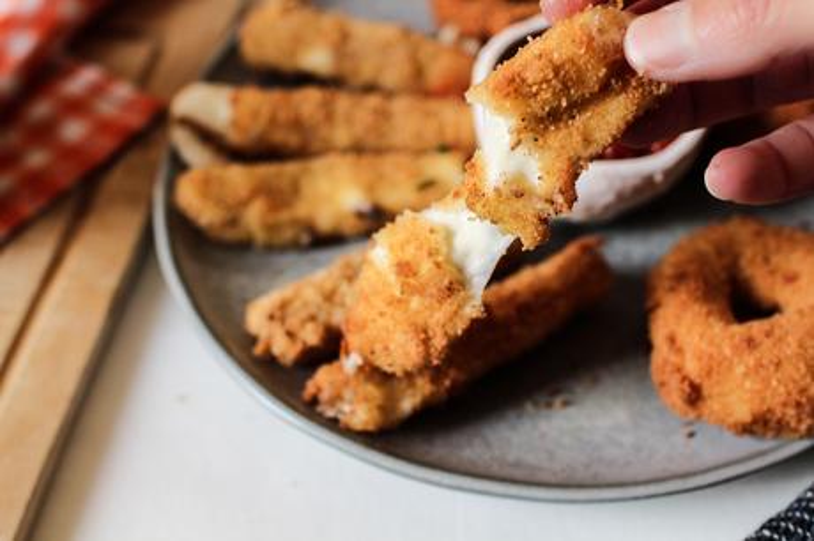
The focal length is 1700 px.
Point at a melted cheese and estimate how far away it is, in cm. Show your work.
Pixel: (471, 243)
Edge pixels: (448, 207), (491, 274)
Size in pixels = sqrt((491 - 448)^2 + (274 - 207)^2) = 80 px
True size: about 1.8 cm
Depth = focal length * true size / size in pixels = 1700 * 1.8 / 80 = 38.2 cm
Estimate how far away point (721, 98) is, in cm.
42.5
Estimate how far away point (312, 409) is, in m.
0.42
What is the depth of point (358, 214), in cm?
47.2
